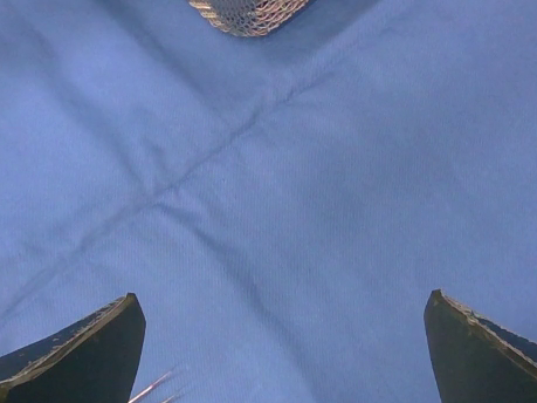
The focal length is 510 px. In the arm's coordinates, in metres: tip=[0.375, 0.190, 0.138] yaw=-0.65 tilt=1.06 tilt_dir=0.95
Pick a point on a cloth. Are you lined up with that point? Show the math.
Cloth: at (495, 136)
Going straight down, the gripper lands at: (297, 320)
Gap right in the image ~ 0.110 m
Gap up in the image ~ 0.100 m
Image right, in the arm's axes = (cos(yaw), sin(yaw)) = (cos(-0.65), sin(-0.65)) = (0.796, -0.605)
Image up, in the arm's axes = (-sin(yaw), cos(yaw)) = (0.605, 0.796)
Move = gap right * image right + gap up * image up = 0.110 * (0.796, -0.605) + 0.100 * (0.605, 0.796) = (0.148, 0.013) m
Target = tip + move = (0.375, 0.190) + (0.148, 0.013) = (0.523, 0.203) m
Distance to move = sqrt(0.148**2 + 0.013**2) = 0.149 m
Lined up (within 0.02 m)? 0.149 >= 0.02, so no
